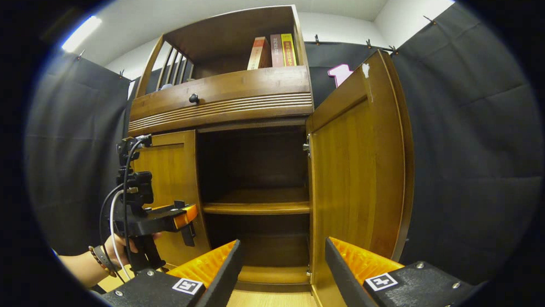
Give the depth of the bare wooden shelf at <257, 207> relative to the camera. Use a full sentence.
Seen from the camera, the bare wooden shelf at <257, 207> lies at a depth of 16.8 inches.

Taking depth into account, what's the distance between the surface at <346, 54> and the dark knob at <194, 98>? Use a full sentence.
The segment joining the surface at <346, 54> and the dark knob at <194, 98> has a length of 41.1 inches.

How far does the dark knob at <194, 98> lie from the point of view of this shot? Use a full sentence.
The dark knob at <194, 98> lies at roughly 15.6 inches from the camera.

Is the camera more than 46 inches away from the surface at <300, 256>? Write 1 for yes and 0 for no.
0

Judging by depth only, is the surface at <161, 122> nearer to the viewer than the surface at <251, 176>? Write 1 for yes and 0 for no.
1

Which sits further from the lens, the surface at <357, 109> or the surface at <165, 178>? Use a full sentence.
Of the surface at <165, 178> and the surface at <357, 109>, the one with the larger depth is the surface at <165, 178>.

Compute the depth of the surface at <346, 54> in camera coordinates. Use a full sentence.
Seen from the camera, the surface at <346, 54> lies at a depth of 36.4 inches.

